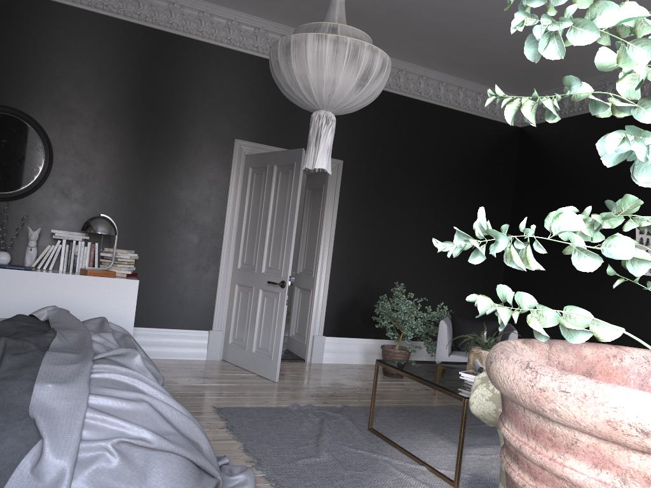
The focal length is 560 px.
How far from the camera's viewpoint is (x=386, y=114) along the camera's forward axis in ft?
23.8

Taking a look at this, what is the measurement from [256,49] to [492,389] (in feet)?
17.6

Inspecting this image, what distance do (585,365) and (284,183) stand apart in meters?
5.37

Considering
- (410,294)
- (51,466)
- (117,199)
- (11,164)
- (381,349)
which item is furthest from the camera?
(381,349)

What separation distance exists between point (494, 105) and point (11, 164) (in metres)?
6.10

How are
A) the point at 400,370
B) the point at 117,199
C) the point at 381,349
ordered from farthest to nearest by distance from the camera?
the point at 381,349
the point at 117,199
the point at 400,370

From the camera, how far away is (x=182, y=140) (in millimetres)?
6179

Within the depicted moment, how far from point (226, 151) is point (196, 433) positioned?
14.0 feet

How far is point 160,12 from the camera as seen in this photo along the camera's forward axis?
5959 millimetres

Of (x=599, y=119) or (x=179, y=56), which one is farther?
(x=599, y=119)

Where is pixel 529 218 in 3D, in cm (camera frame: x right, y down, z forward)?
(285, -52, 787)

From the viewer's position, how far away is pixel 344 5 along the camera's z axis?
11.8 feet

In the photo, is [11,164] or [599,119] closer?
[11,164]

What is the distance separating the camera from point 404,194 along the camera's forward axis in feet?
24.4

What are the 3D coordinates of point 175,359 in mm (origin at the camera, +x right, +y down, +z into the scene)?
(-1651, 1148, 6218)

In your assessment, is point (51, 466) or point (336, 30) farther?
point (336, 30)

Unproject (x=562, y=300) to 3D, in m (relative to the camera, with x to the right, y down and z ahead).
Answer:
(3.03, 0.58, 7.20)

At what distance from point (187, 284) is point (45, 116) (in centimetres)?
222

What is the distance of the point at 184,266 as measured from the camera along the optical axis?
6.25m

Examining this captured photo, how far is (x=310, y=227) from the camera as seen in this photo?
7.39 metres

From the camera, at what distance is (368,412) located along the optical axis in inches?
194

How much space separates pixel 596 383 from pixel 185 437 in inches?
93.3

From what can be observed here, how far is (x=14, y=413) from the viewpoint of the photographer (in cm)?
215
